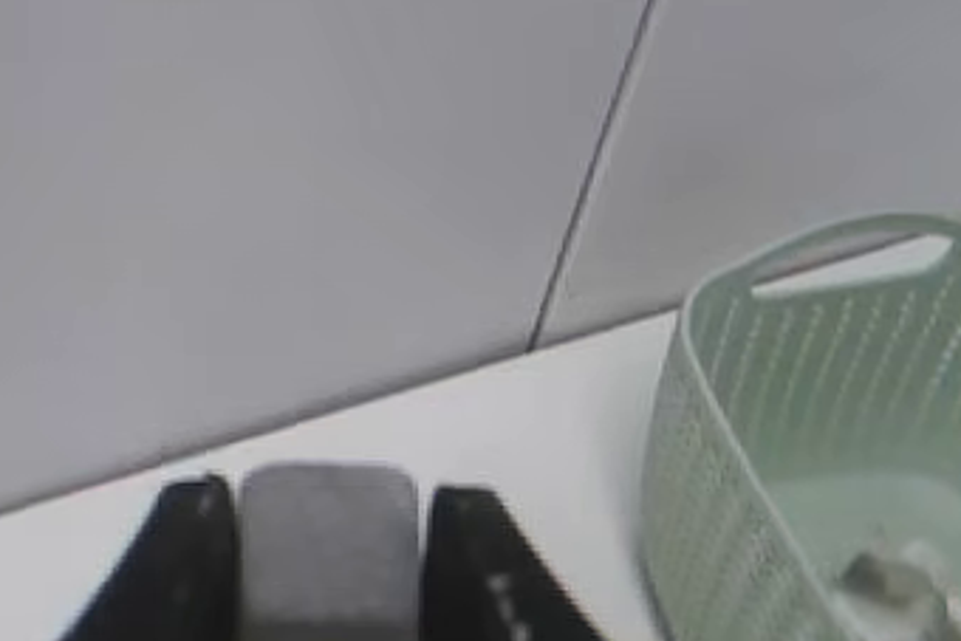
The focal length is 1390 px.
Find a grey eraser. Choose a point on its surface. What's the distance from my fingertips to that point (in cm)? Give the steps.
Where the fingertips would meet: pixel (328, 624), depth ≈ 12.0 cm
Grey eraser: pixel (332, 532), depth ≈ 10.6 cm
Ahead = object depth − fingertip depth = 10.6 − 12.0 = -1.4 cm
Right of the fingertips ≈ 0.0 cm
Down from the fingertips ≈ -1.1 cm
Straight-line distance = √(ahead² + right² + down²) = √((-1.4)² + 0.0² + (-1.1)²) = 1.8 cm
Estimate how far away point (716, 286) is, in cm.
37.8
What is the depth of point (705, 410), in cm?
34.5
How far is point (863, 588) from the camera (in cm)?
40.1
